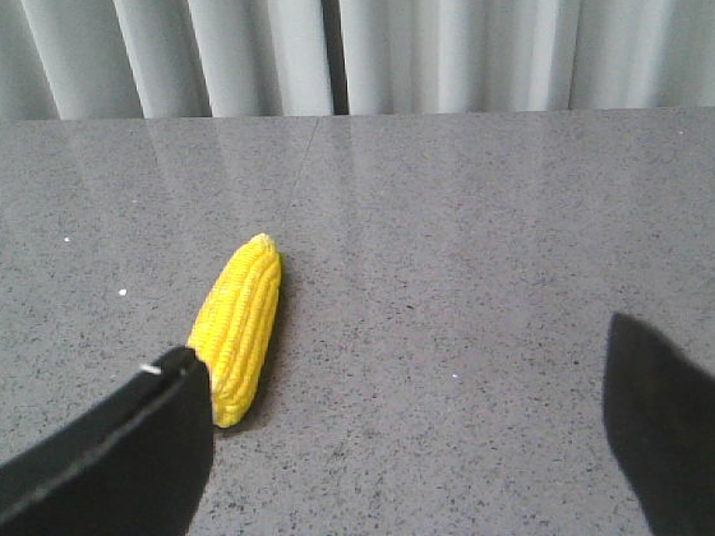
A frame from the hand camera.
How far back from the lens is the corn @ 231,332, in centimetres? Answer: 39.6 centimetres
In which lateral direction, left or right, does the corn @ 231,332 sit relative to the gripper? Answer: Left
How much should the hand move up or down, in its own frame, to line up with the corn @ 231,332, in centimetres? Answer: Down: 13.7 centimetres
